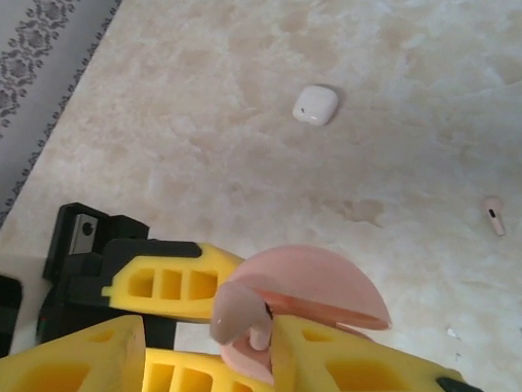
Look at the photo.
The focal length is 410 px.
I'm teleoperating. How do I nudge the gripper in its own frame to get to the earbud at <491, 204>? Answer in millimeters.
The fingertips will meet the earbud at <491, 204> after a gripper-frame move of 249 millimetres to the right, 96 millimetres down and 236 millimetres forward.
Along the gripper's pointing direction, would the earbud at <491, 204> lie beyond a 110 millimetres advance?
Yes.
